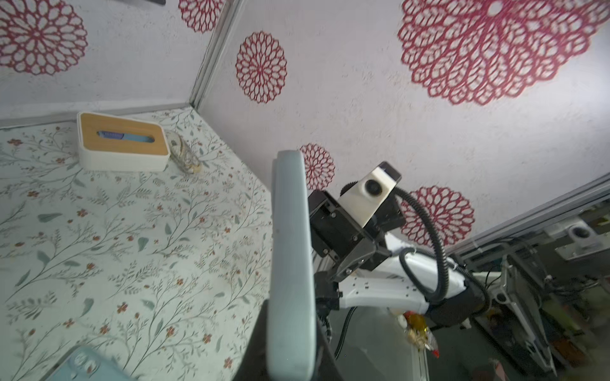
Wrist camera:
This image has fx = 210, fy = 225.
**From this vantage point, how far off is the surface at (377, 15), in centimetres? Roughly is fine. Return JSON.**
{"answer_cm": 56}

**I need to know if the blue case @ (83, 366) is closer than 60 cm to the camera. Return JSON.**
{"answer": true}

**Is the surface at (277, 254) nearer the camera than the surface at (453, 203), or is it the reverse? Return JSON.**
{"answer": "surface at (277, 254)"}

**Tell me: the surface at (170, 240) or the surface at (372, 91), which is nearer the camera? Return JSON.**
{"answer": "surface at (170, 240)"}

